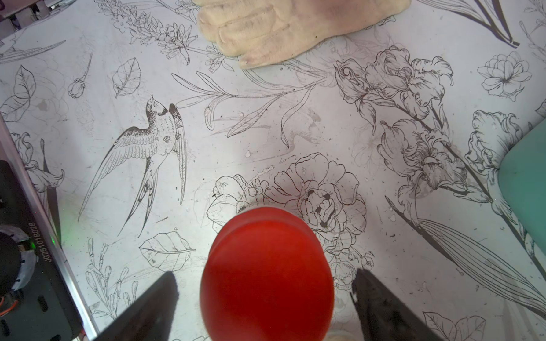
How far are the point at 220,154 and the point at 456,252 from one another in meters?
0.28

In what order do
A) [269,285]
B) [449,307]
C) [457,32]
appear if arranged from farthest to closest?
[457,32] → [449,307] → [269,285]

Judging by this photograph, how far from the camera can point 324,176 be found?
0.24 m

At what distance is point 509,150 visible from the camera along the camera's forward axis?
0.25 metres

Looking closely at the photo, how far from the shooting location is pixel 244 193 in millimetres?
231

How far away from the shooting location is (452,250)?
236 millimetres

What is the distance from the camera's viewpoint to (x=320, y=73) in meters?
0.25

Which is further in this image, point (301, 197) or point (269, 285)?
point (301, 197)

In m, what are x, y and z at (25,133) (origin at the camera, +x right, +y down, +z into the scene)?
(-0.285, -0.039, 0.225)

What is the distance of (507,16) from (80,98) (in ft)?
1.76

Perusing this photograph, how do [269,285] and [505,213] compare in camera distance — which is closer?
[269,285]

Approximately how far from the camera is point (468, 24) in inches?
10.46

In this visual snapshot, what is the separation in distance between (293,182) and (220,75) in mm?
146

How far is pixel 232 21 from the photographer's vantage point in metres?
0.24

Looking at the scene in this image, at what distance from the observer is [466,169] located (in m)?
0.25

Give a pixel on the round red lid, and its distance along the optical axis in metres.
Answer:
[265,288], 0.096 metres

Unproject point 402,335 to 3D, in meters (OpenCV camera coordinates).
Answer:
(0.041, 0.049, 0.068)

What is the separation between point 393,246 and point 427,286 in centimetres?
5.2
